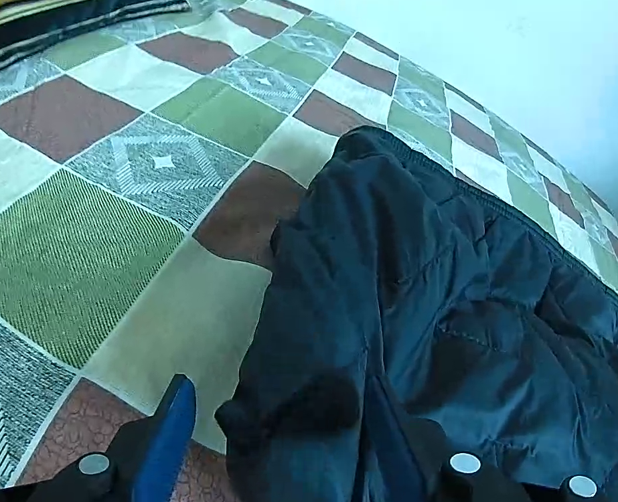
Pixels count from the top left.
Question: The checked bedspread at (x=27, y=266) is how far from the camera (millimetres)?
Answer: 174mm

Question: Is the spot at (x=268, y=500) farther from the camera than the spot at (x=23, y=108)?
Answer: no

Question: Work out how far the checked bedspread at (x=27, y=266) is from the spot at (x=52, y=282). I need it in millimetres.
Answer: 17mm

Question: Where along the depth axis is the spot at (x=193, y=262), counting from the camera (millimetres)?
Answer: 222mm

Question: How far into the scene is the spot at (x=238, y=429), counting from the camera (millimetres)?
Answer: 132mm

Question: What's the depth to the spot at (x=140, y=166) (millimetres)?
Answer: 260mm

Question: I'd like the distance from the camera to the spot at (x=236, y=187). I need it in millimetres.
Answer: 283mm

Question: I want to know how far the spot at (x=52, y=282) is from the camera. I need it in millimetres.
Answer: 175mm

